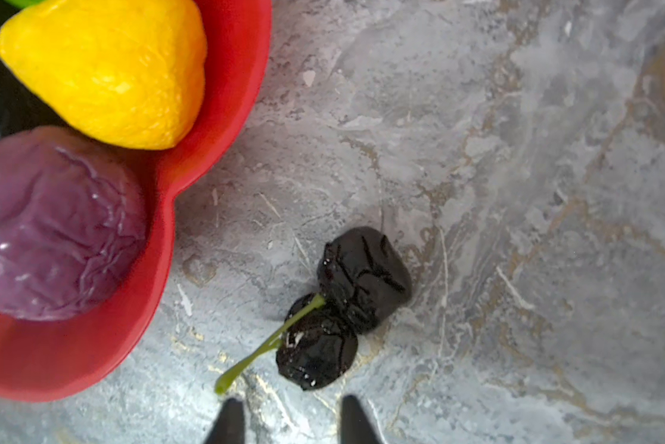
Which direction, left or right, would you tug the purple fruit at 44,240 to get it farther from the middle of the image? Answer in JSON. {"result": "left"}
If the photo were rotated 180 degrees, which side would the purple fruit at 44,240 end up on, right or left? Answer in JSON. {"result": "right"}
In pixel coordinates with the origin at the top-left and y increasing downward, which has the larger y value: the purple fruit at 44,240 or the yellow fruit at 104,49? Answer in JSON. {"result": "the purple fruit"}
